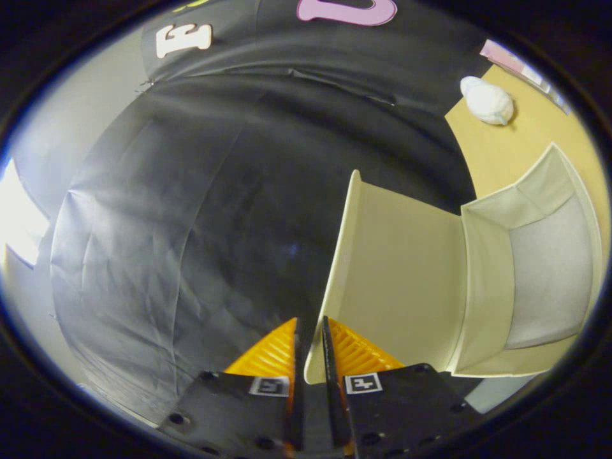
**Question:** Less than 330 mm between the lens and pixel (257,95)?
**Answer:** no

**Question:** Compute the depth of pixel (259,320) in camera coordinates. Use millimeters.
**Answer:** 358

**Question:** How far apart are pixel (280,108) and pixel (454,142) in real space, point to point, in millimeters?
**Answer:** 614

